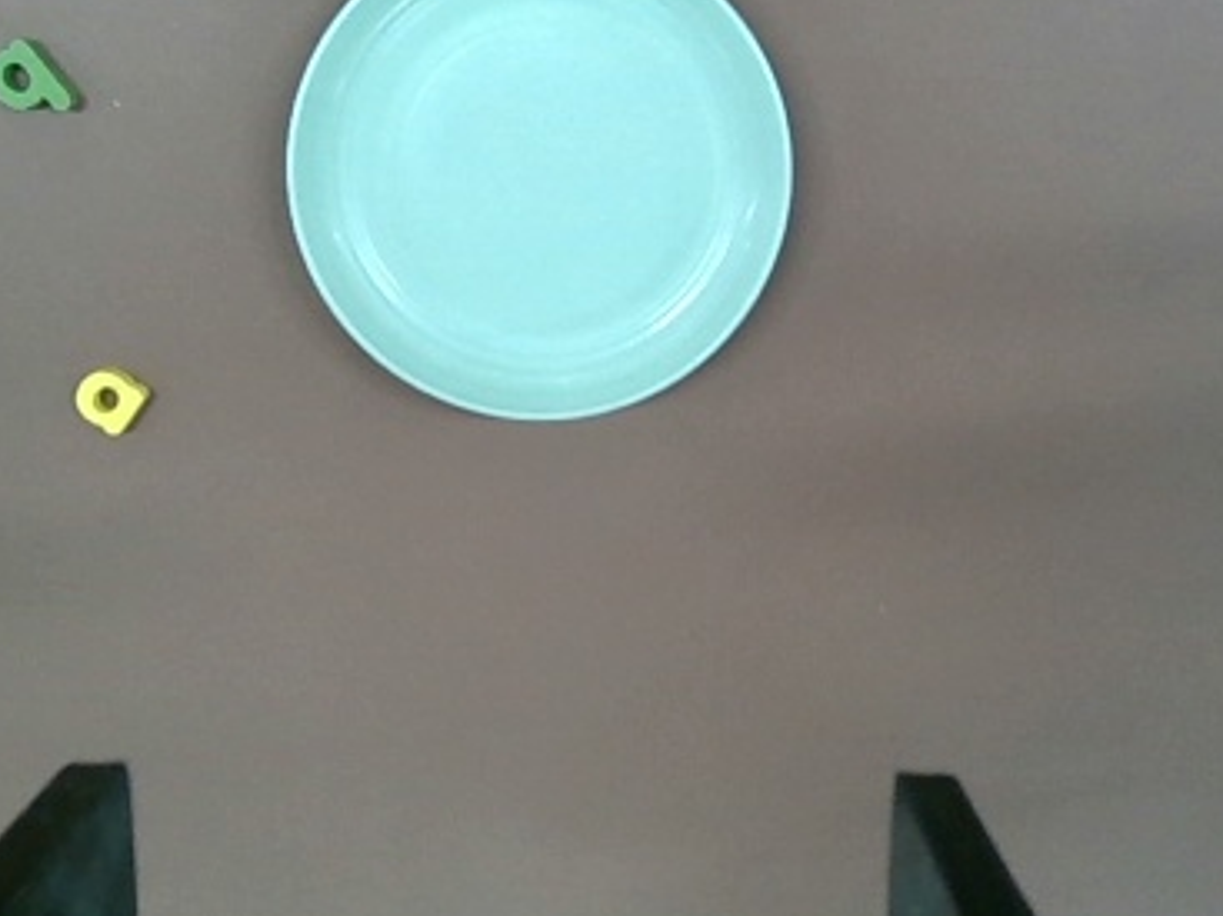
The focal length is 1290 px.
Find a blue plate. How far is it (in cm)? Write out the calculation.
Location: (538, 128)
Edge pixels: (288, 168), (791, 168)
Apparent size = 791 - 288 = 503 px
Physical size: about 19.8 cm
Depth = focal length * physical size / apparent size = 1290 * 19.8 / 503 = 50.8 cm
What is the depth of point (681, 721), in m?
0.591
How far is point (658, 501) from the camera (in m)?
0.566
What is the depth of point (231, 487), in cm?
56.1
